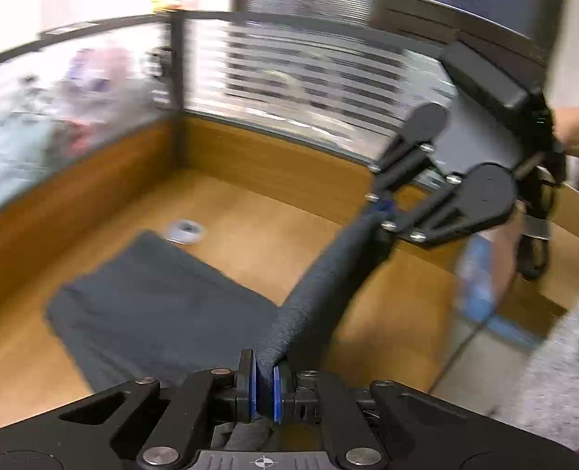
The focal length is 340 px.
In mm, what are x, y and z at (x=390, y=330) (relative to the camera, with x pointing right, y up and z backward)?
(143, -130, -456)

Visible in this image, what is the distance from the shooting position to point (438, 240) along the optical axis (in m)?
0.221

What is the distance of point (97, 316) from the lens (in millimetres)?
378

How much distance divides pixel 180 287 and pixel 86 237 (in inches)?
9.46

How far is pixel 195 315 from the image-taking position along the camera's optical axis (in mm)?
412

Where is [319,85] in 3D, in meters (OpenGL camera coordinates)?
(0.051, 0.244, -0.526)

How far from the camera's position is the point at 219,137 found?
63.5cm

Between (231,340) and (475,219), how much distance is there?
304 millimetres

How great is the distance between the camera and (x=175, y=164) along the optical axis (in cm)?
69.0

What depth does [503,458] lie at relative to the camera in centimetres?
4.9

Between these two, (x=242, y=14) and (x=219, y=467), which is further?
(x=242, y=14)

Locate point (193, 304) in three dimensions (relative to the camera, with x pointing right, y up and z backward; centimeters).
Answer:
(-12.2, -8.8, -42.3)

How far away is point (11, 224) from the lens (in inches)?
15.28

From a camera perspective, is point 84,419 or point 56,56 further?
point 56,56

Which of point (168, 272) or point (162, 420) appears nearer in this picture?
point (162, 420)

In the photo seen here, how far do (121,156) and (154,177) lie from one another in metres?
0.104

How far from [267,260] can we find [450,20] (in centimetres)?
116.3

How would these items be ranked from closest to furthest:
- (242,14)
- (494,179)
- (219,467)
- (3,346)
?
(219,467) < (494,179) < (3,346) < (242,14)

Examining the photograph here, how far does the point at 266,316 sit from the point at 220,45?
467 millimetres

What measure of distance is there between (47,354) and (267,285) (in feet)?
1.071

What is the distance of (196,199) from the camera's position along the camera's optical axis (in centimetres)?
64.6

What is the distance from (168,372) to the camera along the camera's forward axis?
0.348m

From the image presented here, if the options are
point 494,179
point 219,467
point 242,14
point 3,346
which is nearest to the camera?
point 219,467
